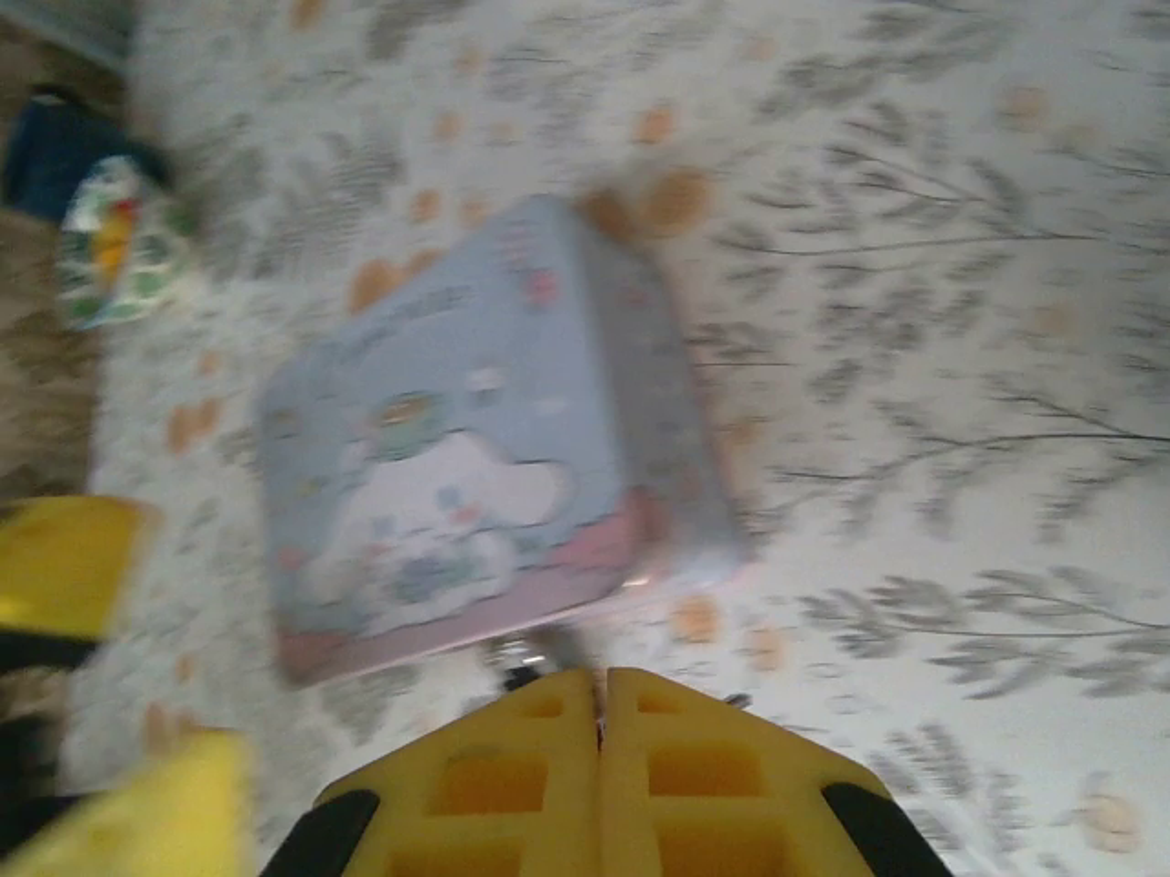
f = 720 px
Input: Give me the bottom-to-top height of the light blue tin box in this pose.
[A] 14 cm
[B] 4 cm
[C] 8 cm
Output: C
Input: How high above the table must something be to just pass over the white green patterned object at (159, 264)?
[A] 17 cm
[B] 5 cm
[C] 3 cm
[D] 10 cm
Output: B
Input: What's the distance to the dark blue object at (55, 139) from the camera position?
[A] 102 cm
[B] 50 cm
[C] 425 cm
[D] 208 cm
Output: B
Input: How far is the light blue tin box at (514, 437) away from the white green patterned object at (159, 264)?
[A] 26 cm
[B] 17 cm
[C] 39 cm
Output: C
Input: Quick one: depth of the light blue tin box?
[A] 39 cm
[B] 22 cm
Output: B
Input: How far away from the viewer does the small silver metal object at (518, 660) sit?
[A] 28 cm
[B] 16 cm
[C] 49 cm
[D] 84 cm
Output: A
